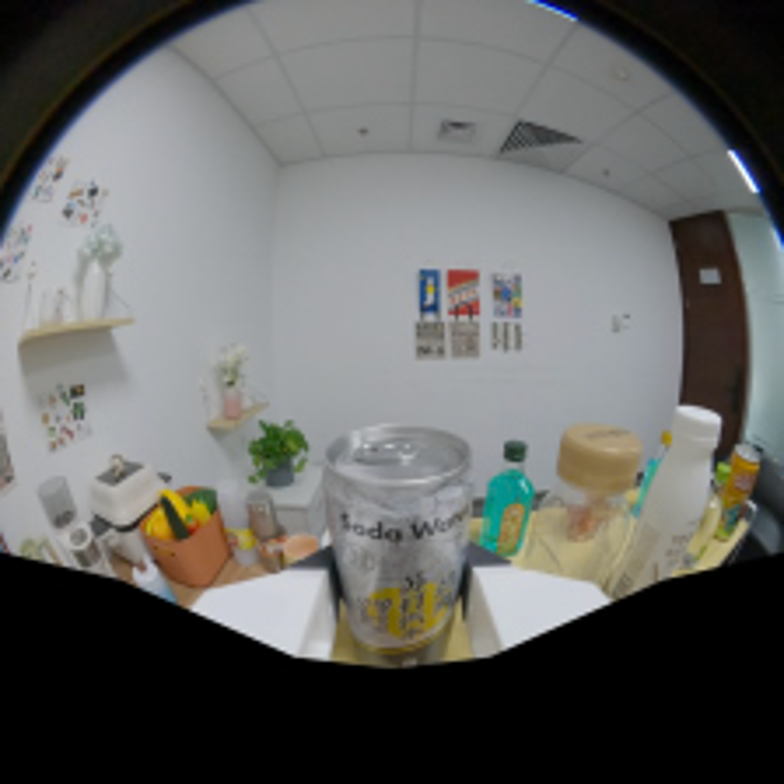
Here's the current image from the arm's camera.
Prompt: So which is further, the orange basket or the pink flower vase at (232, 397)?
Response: the pink flower vase

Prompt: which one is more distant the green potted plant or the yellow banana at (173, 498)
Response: the green potted plant

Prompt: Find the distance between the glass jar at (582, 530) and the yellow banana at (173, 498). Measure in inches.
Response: 27.7 inches

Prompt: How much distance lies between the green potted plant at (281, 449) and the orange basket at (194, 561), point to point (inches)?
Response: 32.2 inches

